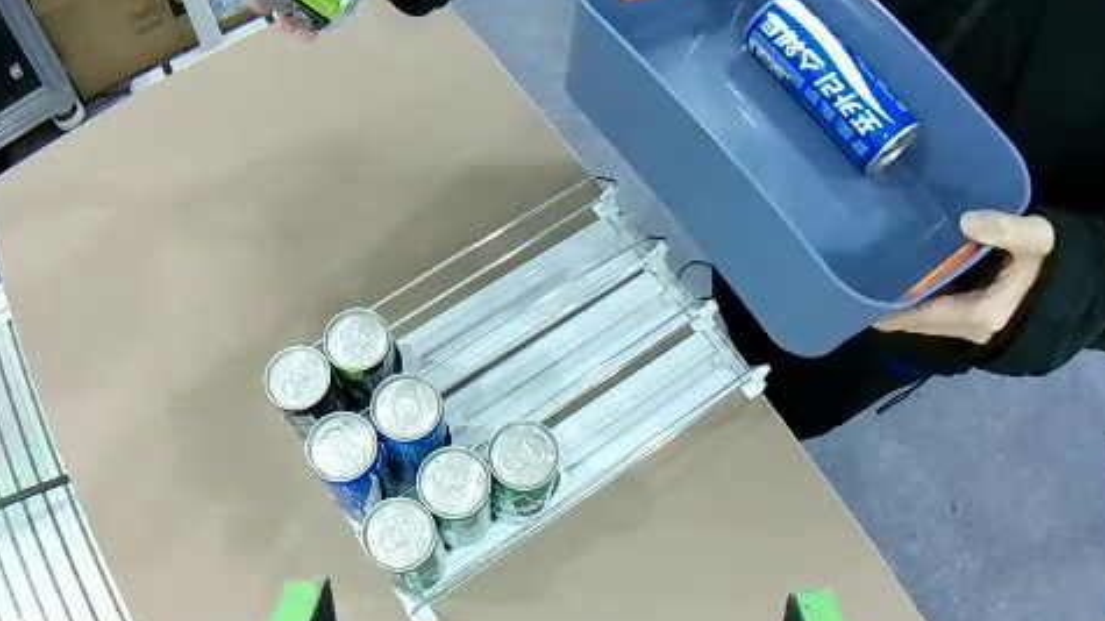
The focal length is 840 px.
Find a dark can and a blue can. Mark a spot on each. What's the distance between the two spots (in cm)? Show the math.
Dark can: at (361, 350), depth ≈ 62.2 cm
Blue can: at (408, 410), depth ≈ 58.9 cm
Offset in the image plane ≈ 6.0 cm
Depth offset = 62.2 - 58.9 = 3.3 cm
Total distance = sqrt(offset in the image plane^2 + depth offset^2) = sqrt(6.0^2 + 3.3^2) = 6.8 cm
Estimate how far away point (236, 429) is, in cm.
72.4
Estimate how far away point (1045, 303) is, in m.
0.462
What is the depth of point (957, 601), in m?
1.619
